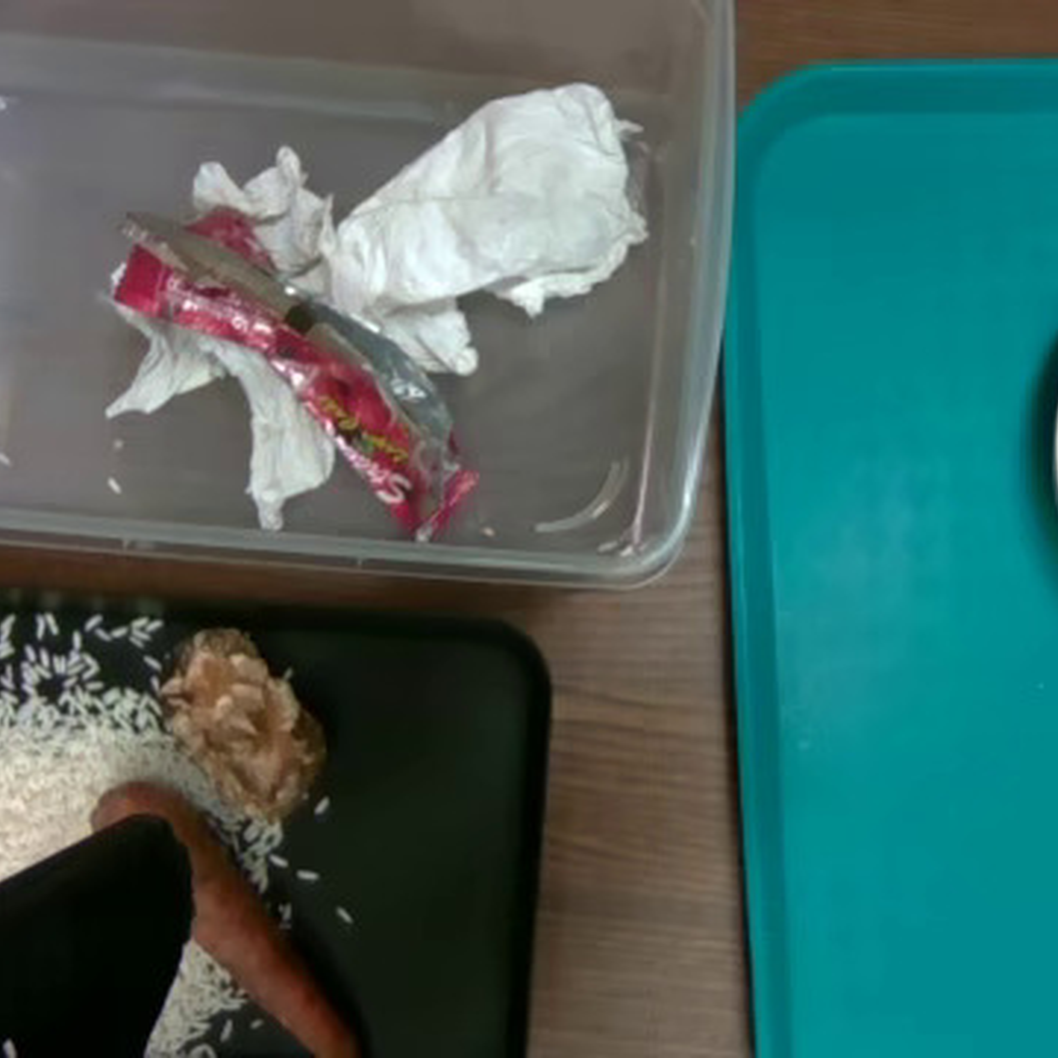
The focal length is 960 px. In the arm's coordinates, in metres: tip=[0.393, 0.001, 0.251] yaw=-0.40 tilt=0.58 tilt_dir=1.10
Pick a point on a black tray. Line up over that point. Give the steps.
Black tray: pixel (424, 689)
Spot straight below the gripper: (608, 712)
Offset right in the picture ≈ -0.066 m
Offset up in the picture ≈ 0.008 m
Picture right, in the arm's axes = (cos(yaw), sin(yaw)) = (cos(-0.40), sin(-0.40)) = (0.921, -0.389)
Picture up, in the arm's axes = (-sin(yaw), cos(yaw)) = (0.389, 0.921)
Move = offset right × picture right + offset up × picture up = -0.066 × (0.921, -0.389) + 0.008 × (0.389, 0.921) = (-0.058, 0.033) m
Target = tip + move = (0.393, 0.001) + (-0.058, 0.033) = (0.335, 0.034) m
Distance to move = √((-0.058)² + 0.033²) = 0.067 m
Lined up before the move (within 0.02 m)? 0.067 ≥ 0.02, so no
